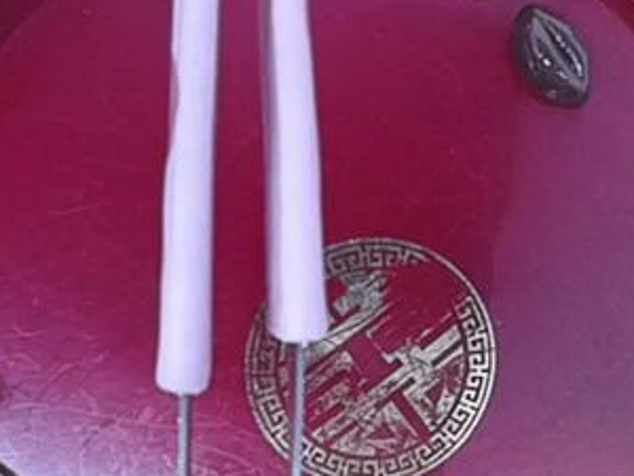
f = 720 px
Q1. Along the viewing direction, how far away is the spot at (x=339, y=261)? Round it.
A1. Maybe 20cm.

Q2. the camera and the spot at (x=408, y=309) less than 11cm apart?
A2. Nope

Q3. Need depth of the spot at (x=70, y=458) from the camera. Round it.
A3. It's roughly 19cm from the lens.

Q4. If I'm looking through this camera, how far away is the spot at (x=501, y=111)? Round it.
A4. The depth is 20cm.

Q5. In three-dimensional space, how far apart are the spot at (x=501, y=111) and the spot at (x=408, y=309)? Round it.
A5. They're about 6cm apart.

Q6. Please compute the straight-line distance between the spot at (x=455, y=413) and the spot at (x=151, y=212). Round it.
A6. 10cm or so.

